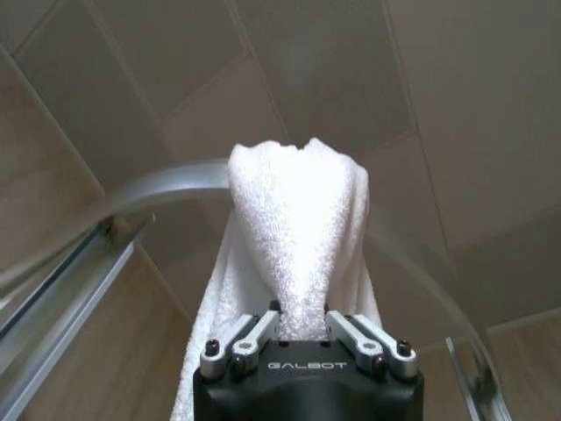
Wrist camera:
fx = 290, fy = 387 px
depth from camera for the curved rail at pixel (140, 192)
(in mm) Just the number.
436

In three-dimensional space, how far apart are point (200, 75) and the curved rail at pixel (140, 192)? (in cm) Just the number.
36.1

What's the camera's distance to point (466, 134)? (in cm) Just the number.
69.1

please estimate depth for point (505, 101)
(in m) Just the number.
0.652

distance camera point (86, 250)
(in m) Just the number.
0.412

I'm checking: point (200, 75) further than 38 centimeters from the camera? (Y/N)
Y

